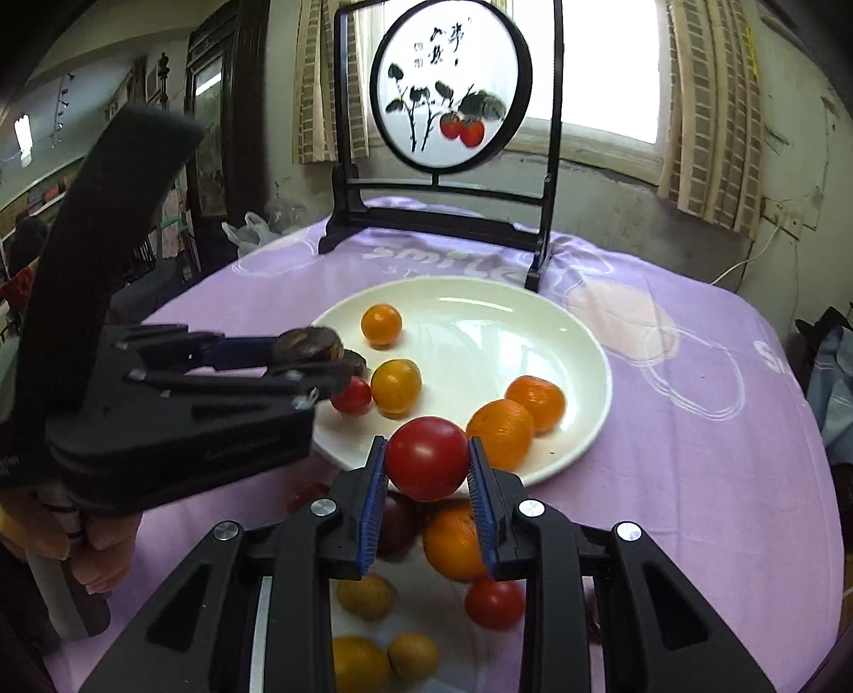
(1) How wide should I open the fingers to get around the tomato at (427,451)?
Solution: 2.8cm
(2) I need the actual distance from the tomato at (427,451) to the white plate at (472,335), not the on-screen one.
Solution: 21.9cm
(3) Find the distance between the white plate at (472,335) and the camera.
Solution: 31.1cm
